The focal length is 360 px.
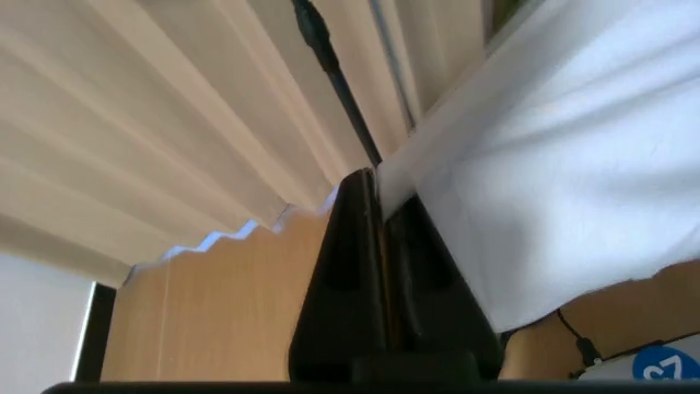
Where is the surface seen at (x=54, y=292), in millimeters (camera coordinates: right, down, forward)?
(-1068, 351, 1277)

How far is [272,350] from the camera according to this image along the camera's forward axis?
1126 millimetres

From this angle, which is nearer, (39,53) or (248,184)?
(39,53)

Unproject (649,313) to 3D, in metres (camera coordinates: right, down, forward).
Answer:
(0.741, 0.285, 0.846)

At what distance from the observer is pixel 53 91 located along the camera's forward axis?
2.204 ft

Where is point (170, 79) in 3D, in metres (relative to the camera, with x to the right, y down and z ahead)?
(-0.358, -0.240, 0.716)

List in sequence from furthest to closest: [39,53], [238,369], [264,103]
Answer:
1. [238,369]
2. [264,103]
3. [39,53]

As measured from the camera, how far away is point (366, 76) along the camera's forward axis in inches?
30.05

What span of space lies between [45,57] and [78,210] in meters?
0.608

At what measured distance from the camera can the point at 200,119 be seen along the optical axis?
835 millimetres

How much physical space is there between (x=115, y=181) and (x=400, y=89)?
798mm

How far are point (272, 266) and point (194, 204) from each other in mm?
341

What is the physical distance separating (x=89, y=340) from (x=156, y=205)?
0.711m

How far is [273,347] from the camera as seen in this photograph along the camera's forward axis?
1.128 meters

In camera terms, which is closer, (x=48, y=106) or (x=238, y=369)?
(x=48, y=106)

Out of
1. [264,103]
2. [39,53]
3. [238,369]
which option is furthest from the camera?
[238,369]

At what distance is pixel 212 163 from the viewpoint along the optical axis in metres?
0.965

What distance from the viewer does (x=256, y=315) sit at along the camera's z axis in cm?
119.0

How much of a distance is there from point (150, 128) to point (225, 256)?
657mm

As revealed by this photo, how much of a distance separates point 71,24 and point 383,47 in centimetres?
54.6

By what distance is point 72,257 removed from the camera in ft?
4.211

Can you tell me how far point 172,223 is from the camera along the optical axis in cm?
120.9

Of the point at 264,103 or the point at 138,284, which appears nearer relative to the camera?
the point at 264,103
